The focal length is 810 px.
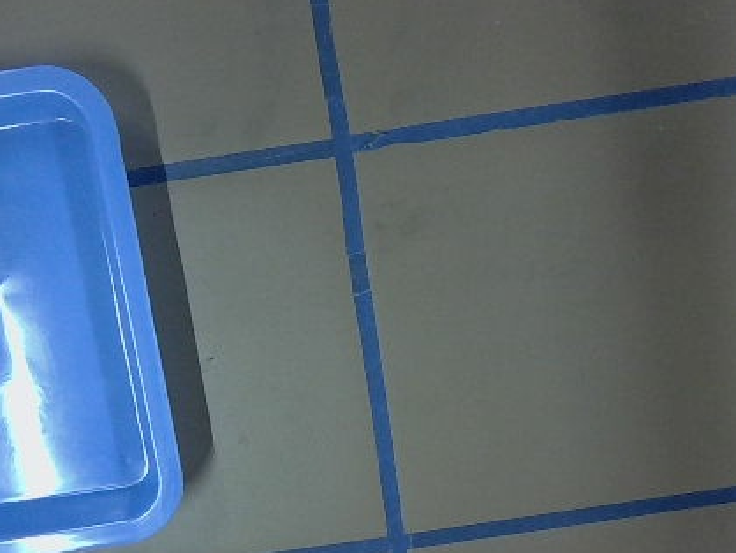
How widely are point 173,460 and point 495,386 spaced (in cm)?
19.2

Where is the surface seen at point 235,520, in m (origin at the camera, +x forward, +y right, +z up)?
(0.488, -0.081, -0.148)

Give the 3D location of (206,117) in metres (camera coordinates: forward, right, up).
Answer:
(0.458, -0.091, 0.090)

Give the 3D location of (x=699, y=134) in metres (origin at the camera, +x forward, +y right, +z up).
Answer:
(0.470, 0.189, 0.081)

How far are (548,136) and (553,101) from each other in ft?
0.064

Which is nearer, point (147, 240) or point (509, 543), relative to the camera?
point (147, 240)

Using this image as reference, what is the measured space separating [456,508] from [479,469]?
28mm

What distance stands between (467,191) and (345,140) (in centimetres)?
7.5

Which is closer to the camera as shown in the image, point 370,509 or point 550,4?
point 550,4

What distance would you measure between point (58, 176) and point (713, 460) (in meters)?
0.421

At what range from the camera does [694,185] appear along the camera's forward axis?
1.553 ft

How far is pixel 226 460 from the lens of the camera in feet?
1.586

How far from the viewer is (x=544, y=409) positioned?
1.599ft

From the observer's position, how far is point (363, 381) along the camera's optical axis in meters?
0.481

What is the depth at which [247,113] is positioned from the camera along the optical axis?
0.458 meters

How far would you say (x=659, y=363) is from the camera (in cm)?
48.7

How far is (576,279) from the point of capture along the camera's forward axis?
0.478 metres

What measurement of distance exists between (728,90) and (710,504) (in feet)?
0.809

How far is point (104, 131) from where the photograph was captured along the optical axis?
42.6cm

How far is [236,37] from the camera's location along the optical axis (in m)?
0.453
